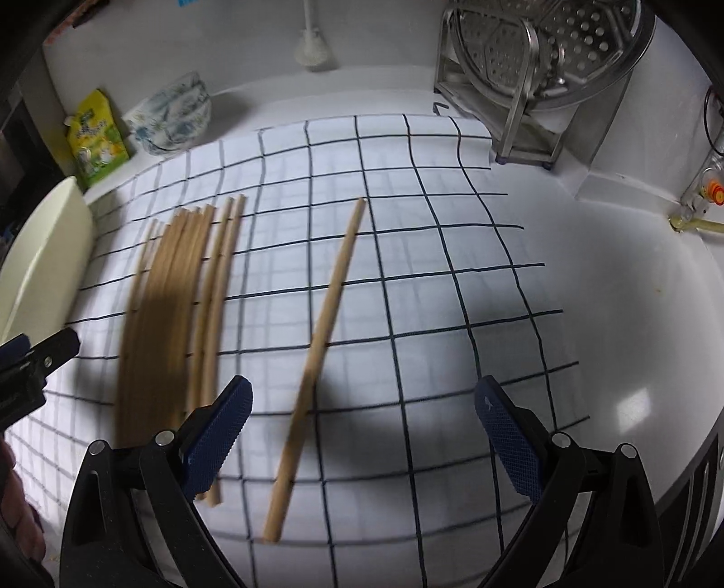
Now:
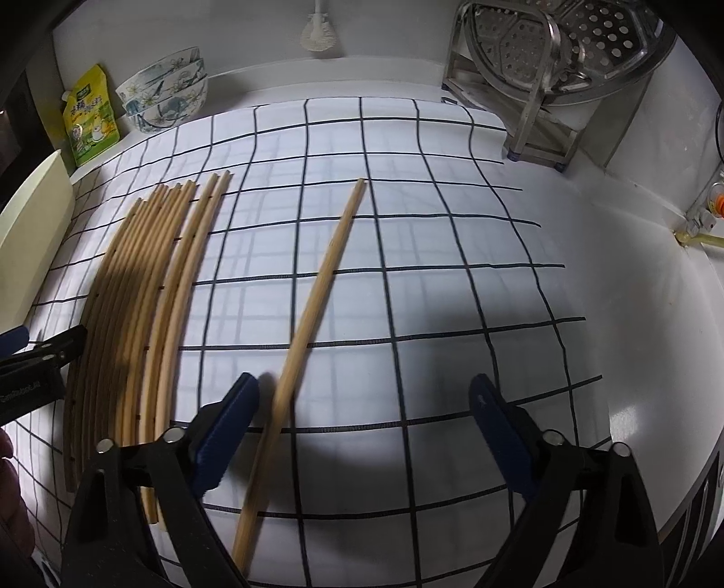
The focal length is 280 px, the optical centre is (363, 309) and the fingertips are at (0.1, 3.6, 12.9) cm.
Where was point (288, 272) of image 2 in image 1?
[304, 286]
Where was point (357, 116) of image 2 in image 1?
[354, 136]
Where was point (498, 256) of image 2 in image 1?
[481, 261]
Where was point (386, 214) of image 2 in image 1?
[383, 230]
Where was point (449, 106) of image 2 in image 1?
[438, 119]
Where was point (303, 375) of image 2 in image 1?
[322, 368]
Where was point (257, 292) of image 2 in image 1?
[280, 303]
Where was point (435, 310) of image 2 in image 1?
[426, 309]
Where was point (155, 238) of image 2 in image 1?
[184, 259]
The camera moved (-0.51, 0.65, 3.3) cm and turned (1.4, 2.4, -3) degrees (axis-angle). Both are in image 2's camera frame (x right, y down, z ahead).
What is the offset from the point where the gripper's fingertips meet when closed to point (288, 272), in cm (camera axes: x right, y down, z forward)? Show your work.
In image 1: (304, 286)
Lens distortion: small
With the camera's turn undone = (304, 286) rotated by (-1.4, -2.4, 3) degrees = (293, 289)
Parallax in y = 289 - 272 = 17 px
Pixels from centre = 289 - 309 = -20 px
Depth = (focal length * move down - pixels from centre * move ahead) / parallax = (280 * 0.65 - (-20) * 3.3) / 17 = (182 - (-66)) / 17 = 248 / 17 = 14.6 cm
Right of the camera ~ -4.1 cm
Down from the camera ~ -1.9 cm
Offset = (right, down, depth) - fingertips = (-4.1, -1.9, 14.6) - (0.1, 3.6, 12.9) = (-4.2, -5.5, 1.7) cm
Would closing now pinch that exact spot? no
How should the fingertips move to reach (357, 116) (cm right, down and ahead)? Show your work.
In image 1: (354, 136)
Lens distortion: too large to triangulate
Depth ~ 19.5 cm
Right of the camera ~ -0.5 cm
Down from the camera ~ -16.3 cm
Offset = (right, down, depth) - fingertips = (-0.5, -16.3, 19.5) - (0.1, 3.6, 12.9) = (-0.6, -19.9, 6.6) cm
Would closing now pinch that exact spot? no
